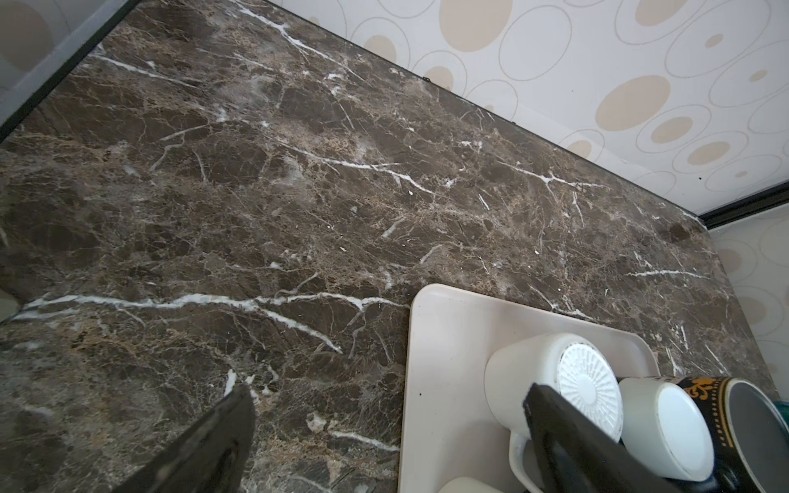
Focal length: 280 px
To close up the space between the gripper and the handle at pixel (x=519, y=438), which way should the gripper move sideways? Right.
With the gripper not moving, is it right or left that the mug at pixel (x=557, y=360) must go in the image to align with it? Left.
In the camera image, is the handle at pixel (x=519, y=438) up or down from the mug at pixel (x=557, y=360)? Down.
